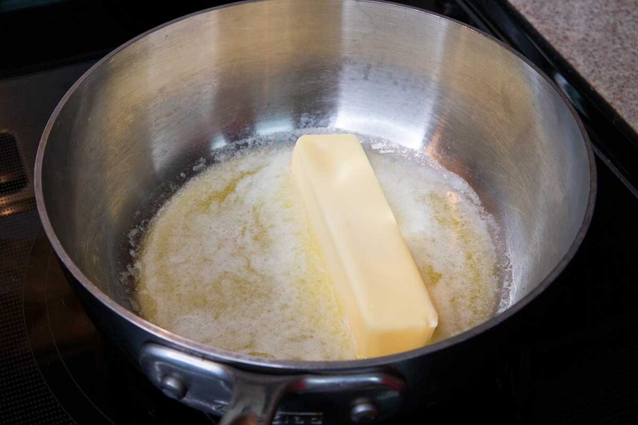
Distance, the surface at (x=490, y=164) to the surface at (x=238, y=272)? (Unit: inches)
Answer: 5
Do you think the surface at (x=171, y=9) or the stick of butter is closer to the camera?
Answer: stick of butter
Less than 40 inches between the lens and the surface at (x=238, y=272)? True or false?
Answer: true
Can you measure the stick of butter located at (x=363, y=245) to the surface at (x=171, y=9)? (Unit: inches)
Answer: 7
